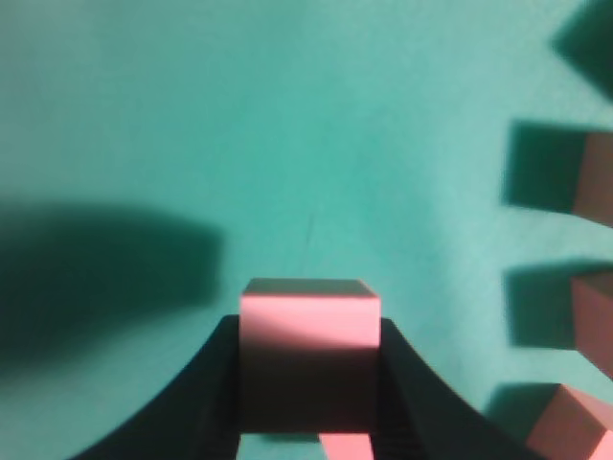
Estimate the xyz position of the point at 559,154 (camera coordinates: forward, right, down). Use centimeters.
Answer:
(16.3, 8.6, -2.0)

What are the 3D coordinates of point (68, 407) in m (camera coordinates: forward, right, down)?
(0.182, -0.092, 0.075)

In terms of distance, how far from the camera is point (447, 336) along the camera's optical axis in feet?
0.57

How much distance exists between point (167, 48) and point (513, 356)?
0.17 m

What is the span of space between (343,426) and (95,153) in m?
0.12

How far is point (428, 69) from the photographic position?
159mm

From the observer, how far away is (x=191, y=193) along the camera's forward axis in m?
0.17

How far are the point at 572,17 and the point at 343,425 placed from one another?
0.482 feet

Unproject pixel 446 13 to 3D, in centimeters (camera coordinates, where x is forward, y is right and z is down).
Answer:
(15.7, 4.6, -6.6)

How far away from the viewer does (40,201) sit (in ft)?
0.56

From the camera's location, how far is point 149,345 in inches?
6.97

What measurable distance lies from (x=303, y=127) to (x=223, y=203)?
1.53 inches

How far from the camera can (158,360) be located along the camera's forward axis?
178 millimetres

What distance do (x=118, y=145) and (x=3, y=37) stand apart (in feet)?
0.17

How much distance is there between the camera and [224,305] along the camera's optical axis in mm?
174

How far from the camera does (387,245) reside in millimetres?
169

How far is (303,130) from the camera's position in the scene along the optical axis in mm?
163

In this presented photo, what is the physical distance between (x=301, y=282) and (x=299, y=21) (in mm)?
89
